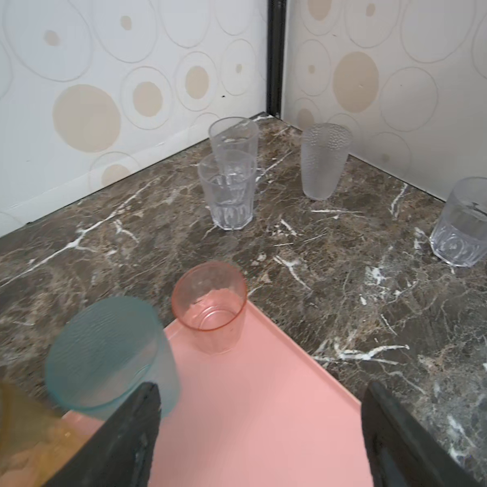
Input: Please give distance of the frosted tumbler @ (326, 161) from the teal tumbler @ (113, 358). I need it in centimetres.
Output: Estimated: 35.8 centimetres.
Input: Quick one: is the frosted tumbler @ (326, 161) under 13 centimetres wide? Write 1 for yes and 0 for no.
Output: 1
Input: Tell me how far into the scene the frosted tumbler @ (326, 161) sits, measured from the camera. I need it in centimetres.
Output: Around 41.5 centimetres.
